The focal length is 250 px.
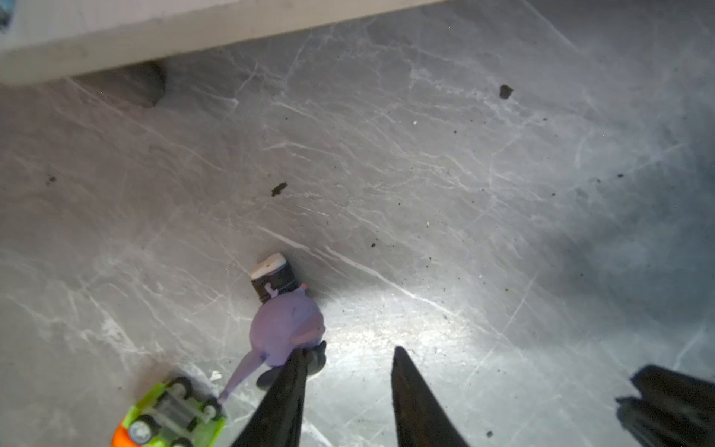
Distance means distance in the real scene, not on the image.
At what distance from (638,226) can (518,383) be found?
0.343 feet

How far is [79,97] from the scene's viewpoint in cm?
14.4

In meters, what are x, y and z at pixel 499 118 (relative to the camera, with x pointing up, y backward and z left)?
(0.050, -0.134, -0.081)

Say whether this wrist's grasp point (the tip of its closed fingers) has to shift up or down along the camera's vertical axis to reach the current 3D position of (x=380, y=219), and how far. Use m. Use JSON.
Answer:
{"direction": "up", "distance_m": 0.050}

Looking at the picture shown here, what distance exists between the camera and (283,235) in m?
0.145

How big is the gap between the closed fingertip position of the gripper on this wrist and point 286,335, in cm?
3.3

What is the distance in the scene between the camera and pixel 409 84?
135 millimetres

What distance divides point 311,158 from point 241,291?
8.4 centimetres

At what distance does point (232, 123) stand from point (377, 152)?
82 millimetres

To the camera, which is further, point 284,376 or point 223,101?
point 223,101

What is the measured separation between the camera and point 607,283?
13.9 centimetres

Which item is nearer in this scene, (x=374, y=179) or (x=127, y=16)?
(x=127, y=16)

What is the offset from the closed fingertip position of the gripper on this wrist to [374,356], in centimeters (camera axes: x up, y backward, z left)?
(-2.5, -5.5, -1.6)

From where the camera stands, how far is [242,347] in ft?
0.499

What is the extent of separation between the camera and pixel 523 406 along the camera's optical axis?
0.483 feet

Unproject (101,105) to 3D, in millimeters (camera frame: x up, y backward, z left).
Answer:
(61, -143, 142)

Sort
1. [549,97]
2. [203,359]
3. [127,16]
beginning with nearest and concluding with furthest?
[127,16] → [549,97] → [203,359]

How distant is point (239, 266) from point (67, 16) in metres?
0.113

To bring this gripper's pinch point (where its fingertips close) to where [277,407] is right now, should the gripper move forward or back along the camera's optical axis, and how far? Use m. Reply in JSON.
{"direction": "back", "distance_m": 0.028}

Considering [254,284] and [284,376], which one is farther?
[254,284]

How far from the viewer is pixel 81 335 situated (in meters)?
0.156

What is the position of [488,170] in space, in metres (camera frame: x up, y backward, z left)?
(0.025, -0.137, -0.077)

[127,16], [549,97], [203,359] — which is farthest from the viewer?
[203,359]

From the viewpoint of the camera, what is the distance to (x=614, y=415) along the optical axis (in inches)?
5.71

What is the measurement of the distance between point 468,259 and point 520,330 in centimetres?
4.9

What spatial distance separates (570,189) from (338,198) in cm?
12.7

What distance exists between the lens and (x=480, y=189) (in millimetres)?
138
